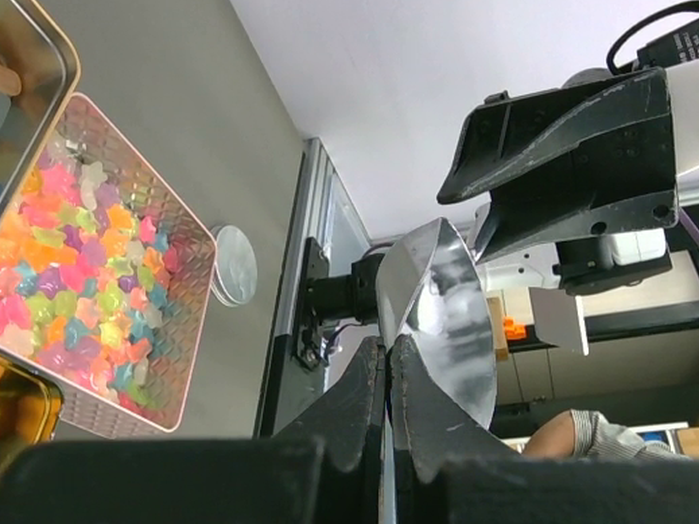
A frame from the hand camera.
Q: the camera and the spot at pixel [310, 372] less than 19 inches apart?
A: No.
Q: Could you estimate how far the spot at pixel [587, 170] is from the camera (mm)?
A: 283 millimeters.
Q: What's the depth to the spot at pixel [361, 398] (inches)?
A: 3.8 inches.
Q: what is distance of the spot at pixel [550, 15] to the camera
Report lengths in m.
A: 0.722 meters.
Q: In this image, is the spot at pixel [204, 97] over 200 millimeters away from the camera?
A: Yes.
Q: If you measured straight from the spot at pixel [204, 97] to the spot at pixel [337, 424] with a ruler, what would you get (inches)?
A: 22.1 inches.
